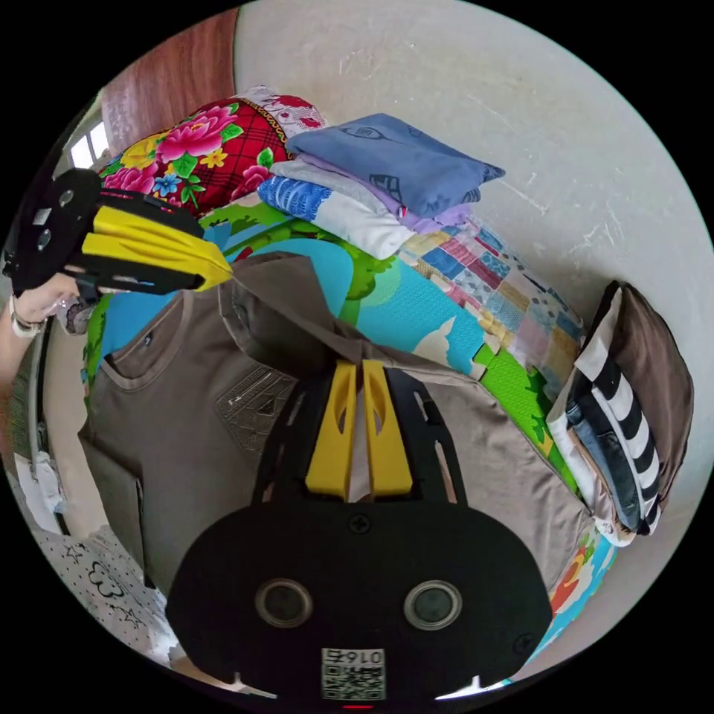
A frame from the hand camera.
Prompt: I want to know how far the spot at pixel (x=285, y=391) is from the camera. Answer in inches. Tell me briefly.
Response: The camera is separated from the spot at pixel (x=285, y=391) by 10.5 in.

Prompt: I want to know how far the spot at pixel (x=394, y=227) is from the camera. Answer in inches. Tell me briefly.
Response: The camera is separated from the spot at pixel (x=394, y=227) by 13.5 in.

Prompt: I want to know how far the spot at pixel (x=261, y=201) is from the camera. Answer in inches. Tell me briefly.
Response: The camera is separated from the spot at pixel (x=261, y=201) by 17.7 in.

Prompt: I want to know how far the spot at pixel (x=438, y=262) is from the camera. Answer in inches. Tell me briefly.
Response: The camera is separated from the spot at pixel (x=438, y=262) by 16.8 in.

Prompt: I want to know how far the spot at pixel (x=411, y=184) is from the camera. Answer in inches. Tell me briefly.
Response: The camera is separated from the spot at pixel (x=411, y=184) by 10.2 in.

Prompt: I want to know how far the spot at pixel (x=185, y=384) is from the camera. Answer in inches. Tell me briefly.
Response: The camera is separated from the spot at pixel (x=185, y=384) by 9.8 in.

